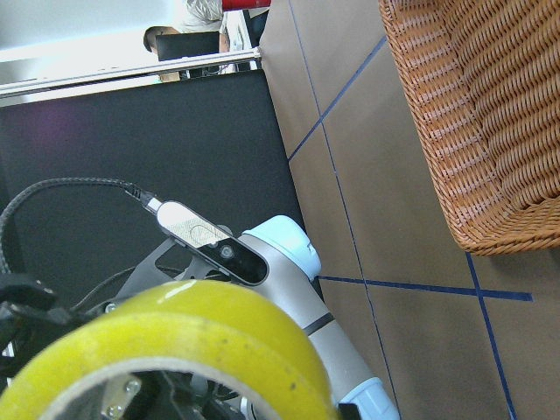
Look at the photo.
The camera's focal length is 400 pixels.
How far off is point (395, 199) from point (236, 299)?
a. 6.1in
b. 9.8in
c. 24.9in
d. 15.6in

c

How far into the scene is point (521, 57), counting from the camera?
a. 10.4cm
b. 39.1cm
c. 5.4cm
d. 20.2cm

b

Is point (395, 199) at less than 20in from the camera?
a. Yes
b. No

b

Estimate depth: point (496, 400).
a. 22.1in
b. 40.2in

a

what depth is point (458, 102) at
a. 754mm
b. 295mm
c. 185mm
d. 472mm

d

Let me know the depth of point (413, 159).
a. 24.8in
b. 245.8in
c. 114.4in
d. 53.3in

a

